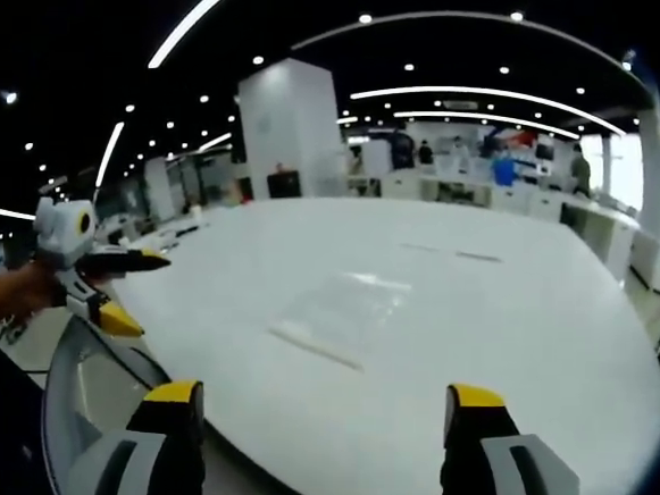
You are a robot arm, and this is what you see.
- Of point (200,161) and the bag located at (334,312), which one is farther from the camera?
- Point (200,161).
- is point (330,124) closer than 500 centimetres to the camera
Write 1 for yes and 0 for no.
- 1
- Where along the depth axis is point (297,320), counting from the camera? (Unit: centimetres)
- The depth is 37.1 centimetres.
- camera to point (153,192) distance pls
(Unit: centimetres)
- Looks like 408.3 centimetres.
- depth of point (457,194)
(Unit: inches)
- Roughly 154.1 inches.
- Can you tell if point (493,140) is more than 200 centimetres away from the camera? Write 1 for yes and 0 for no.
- 1
